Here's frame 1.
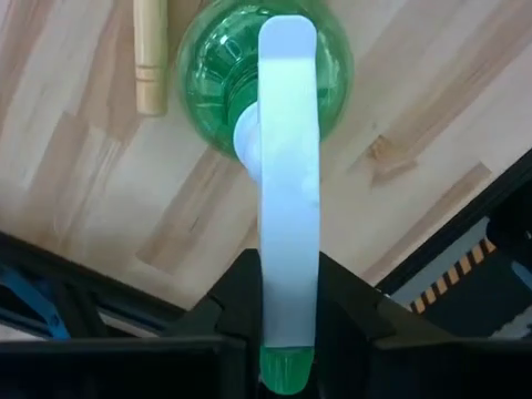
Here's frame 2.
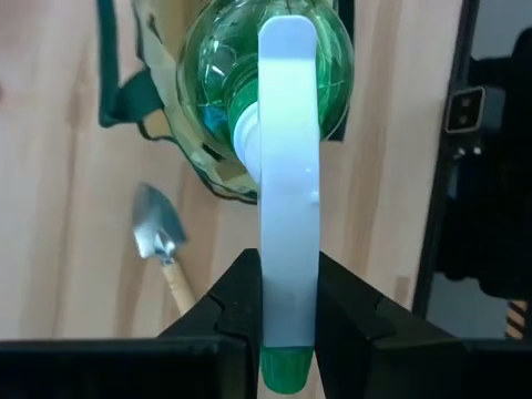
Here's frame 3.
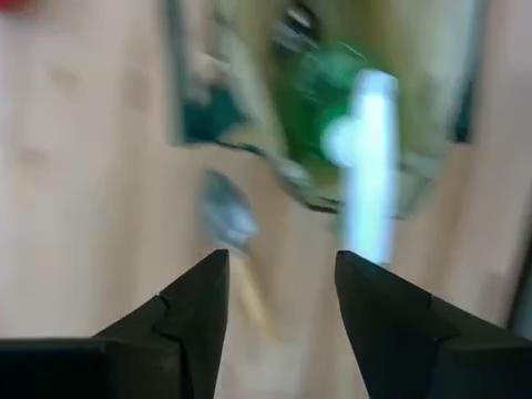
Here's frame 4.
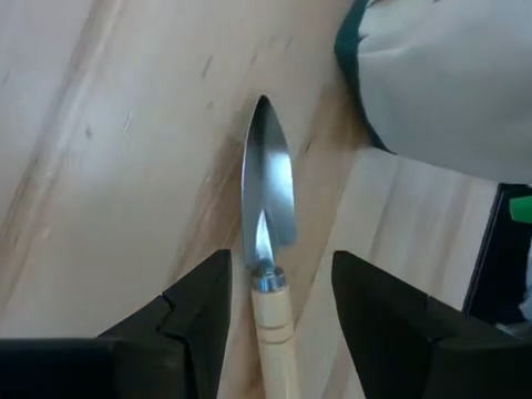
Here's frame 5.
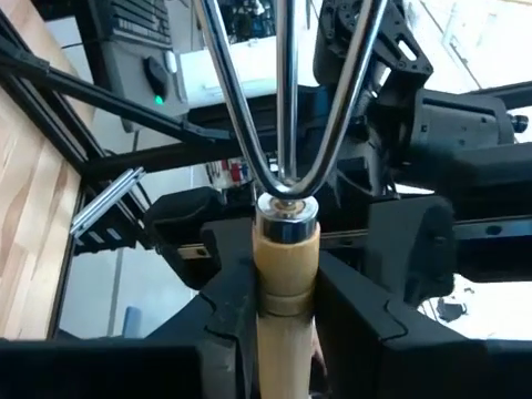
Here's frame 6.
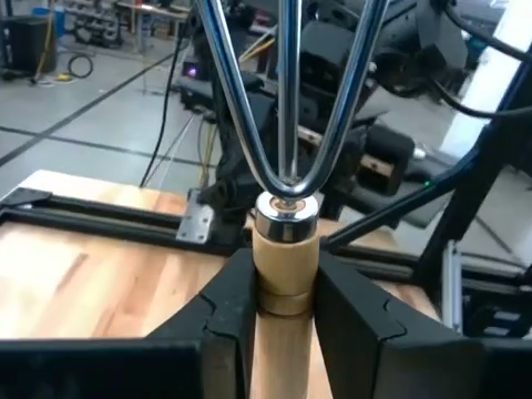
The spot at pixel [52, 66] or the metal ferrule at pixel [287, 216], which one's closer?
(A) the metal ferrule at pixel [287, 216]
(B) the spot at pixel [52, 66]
A
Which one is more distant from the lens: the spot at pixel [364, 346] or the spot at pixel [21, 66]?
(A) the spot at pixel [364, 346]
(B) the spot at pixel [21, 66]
B
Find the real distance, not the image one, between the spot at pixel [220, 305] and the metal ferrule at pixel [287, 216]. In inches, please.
1.1 inches
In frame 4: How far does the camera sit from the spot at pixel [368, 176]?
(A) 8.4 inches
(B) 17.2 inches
A
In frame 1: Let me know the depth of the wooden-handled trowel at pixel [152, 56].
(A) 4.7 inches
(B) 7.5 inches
B
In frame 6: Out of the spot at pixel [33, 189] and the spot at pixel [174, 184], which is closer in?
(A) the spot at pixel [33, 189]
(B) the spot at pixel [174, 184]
A
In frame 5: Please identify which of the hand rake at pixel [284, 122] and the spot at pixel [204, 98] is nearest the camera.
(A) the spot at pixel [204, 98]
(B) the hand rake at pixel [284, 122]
B
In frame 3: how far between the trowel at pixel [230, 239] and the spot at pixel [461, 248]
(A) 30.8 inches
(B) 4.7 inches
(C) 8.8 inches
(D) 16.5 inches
C
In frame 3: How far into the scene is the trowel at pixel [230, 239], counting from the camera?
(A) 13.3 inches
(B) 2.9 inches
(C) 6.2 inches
A
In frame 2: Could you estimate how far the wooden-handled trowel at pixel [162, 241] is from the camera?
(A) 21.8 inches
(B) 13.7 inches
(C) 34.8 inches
B
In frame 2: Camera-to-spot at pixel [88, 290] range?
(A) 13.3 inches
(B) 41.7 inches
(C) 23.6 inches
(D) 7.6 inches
A
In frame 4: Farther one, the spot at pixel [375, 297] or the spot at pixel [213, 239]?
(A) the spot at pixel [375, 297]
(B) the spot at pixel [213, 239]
B
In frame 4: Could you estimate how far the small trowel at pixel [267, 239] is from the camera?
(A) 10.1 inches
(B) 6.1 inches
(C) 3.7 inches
B
